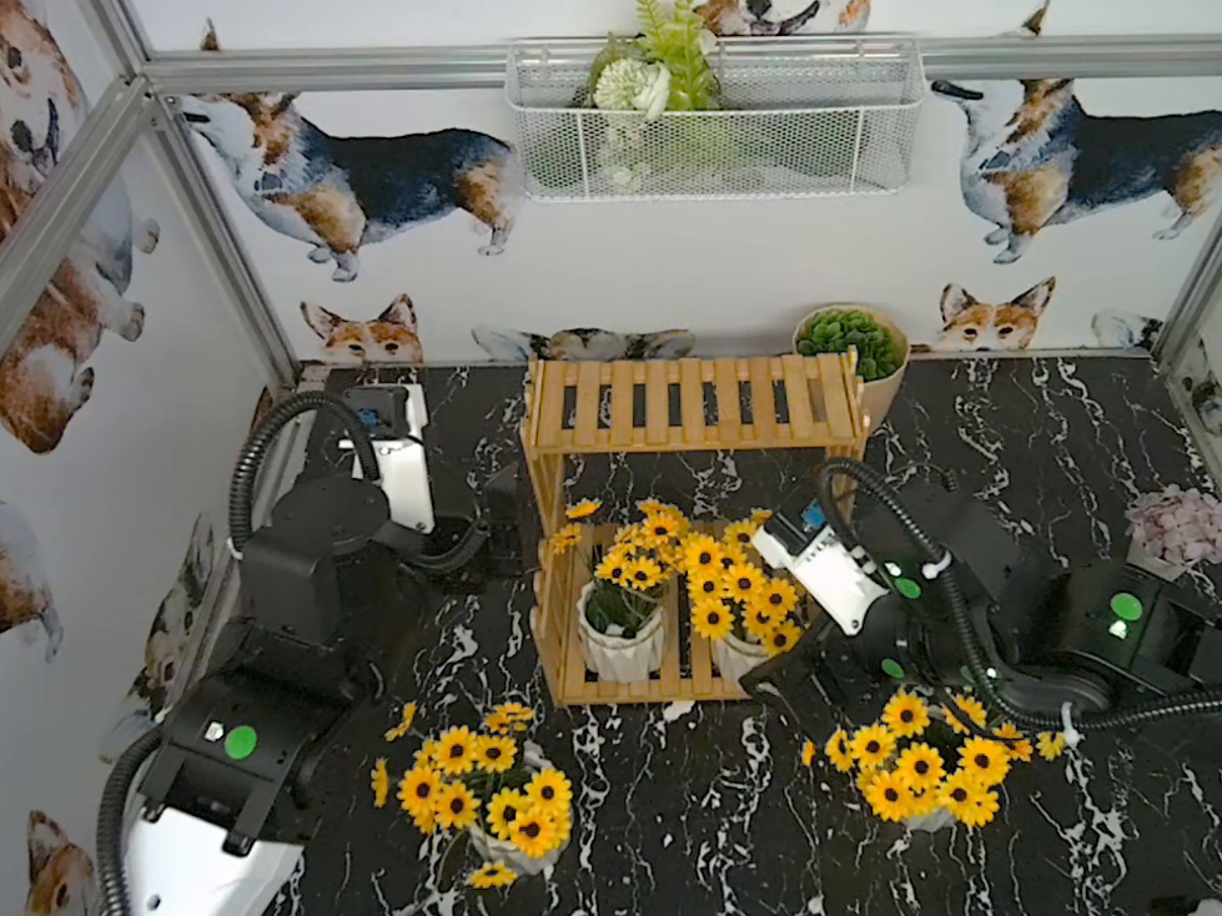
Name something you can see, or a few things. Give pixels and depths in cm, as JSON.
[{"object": "green fern plant", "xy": [662, 66], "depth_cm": 83.3}, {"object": "white wire basket", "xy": [845, 124], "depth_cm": 87.0}, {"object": "beige pot green plant", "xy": [879, 345], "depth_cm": 111.0}]
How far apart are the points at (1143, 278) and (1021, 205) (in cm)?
21.4
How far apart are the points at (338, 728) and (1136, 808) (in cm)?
74.5
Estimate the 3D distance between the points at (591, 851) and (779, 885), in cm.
17.2
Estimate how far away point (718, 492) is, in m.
1.11
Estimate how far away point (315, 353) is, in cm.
125.7
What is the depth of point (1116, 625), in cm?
47.3
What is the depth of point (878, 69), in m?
0.93
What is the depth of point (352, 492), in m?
0.49
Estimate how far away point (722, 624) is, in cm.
82.0
